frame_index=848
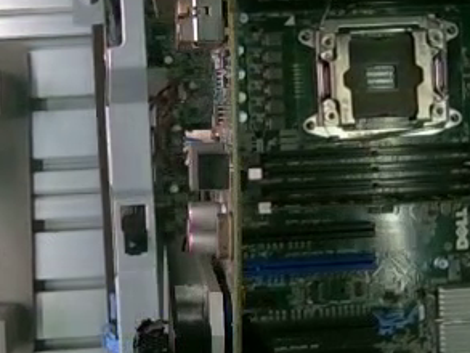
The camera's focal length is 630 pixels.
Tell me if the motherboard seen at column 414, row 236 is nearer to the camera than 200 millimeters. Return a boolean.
False
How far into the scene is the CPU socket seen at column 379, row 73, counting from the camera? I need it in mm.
Close to 408 millimeters.
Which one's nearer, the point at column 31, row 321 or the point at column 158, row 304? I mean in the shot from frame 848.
The point at column 158, row 304 sits closer.
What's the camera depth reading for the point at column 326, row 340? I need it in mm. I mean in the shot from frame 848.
That's 416 millimeters.
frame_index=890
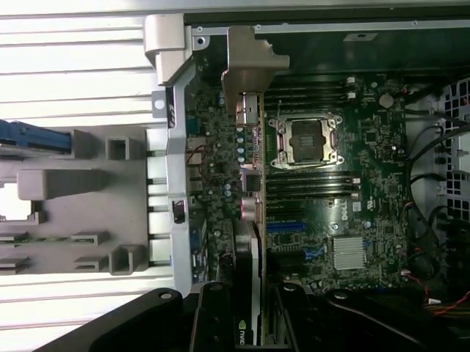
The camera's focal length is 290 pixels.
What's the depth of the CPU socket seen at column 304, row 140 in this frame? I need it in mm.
Roughly 397 millimeters.
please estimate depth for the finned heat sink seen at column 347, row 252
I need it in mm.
403 millimeters or so.
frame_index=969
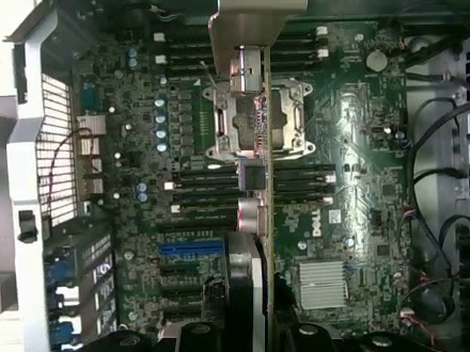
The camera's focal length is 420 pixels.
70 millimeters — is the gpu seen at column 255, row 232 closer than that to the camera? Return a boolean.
False
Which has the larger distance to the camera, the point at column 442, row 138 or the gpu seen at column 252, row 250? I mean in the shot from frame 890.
The point at column 442, row 138 is further away.
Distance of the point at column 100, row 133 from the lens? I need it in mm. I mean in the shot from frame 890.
406 millimeters or so.
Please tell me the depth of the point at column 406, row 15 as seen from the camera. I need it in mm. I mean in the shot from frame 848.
409 millimeters from the camera.
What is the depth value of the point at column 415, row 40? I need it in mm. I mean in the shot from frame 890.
Depth: 287 millimeters.
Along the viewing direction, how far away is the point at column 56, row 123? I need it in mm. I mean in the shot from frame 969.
About 313 millimeters from the camera.
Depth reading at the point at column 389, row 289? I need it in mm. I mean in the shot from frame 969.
Approximately 411 millimeters.
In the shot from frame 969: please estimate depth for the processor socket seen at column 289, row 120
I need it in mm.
The processor socket seen at column 289, row 120 sits about 395 millimeters away.
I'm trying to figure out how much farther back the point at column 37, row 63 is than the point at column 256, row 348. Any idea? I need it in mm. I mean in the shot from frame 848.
About 261 millimeters further away.
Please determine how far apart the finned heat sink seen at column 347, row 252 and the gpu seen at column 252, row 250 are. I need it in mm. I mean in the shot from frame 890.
Approximately 318 millimeters.
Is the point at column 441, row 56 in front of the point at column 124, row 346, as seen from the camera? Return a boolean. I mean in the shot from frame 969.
False
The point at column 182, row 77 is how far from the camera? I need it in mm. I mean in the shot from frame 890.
The depth is 260 millimeters.
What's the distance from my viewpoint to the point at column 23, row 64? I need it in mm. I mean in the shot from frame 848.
Around 397 millimeters.
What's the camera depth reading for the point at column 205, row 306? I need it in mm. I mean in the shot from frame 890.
93 millimeters or so.
